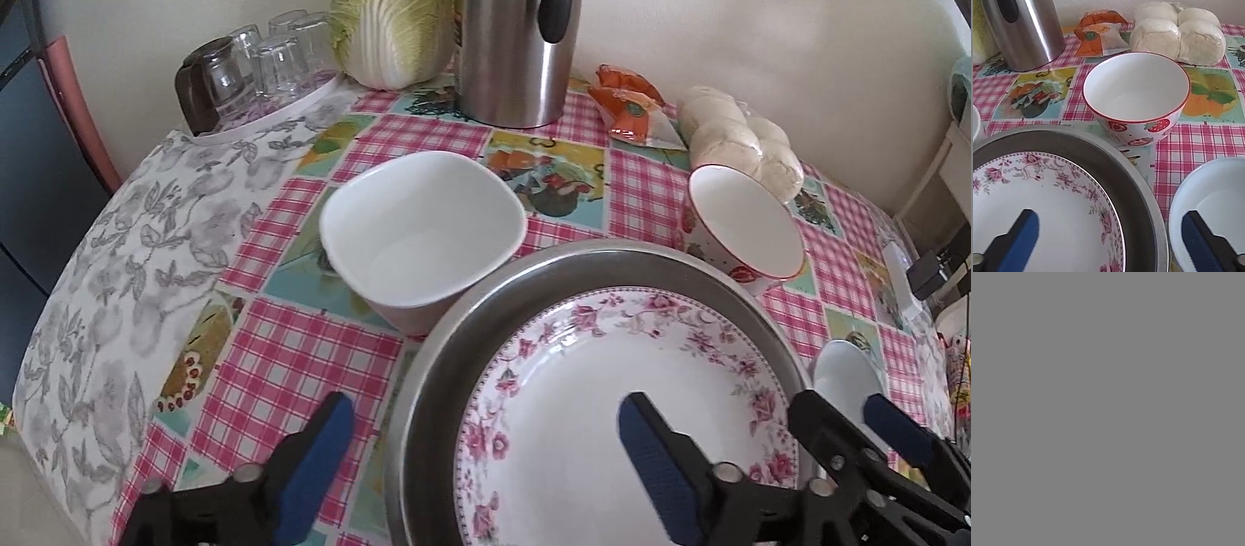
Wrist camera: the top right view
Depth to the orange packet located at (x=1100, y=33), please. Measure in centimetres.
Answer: about 36.2 centimetres
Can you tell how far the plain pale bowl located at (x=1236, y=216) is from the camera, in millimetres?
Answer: about 170 millimetres
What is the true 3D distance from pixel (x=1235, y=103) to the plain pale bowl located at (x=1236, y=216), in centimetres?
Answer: about 17.0 centimetres
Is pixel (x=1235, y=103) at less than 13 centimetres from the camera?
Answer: no
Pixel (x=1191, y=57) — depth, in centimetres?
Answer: about 32.8 centimetres
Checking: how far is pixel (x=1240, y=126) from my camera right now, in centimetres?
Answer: about 25.9 centimetres
